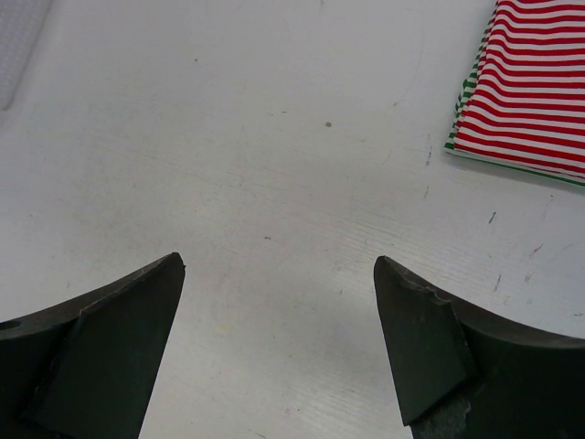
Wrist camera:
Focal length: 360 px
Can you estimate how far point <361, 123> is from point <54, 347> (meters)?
The distance is about 0.361 meters.

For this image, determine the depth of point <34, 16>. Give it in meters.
Somewhere near 0.548 meters.

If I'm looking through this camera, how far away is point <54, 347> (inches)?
The camera is 2.8 inches from point <54, 347>.

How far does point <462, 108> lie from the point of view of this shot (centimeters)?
Around 32.7 centimeters.

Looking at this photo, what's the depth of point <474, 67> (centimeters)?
About 34.2 centimeters.

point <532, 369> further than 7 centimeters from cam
Nope.

